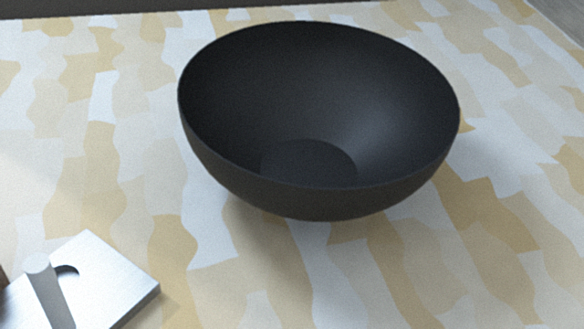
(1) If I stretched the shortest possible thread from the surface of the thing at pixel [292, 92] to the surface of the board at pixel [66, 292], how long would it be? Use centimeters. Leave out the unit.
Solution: 8
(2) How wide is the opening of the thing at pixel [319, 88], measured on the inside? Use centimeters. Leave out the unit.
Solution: 21
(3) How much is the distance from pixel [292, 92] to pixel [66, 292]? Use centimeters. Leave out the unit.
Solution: 26
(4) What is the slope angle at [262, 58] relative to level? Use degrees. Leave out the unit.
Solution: 68
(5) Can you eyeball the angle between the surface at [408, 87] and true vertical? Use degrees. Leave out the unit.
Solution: 22
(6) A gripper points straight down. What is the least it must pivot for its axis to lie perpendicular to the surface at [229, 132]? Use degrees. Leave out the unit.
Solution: 39
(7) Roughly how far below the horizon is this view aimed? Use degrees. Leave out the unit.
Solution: 43
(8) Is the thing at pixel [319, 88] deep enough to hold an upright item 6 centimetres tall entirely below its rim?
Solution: yes
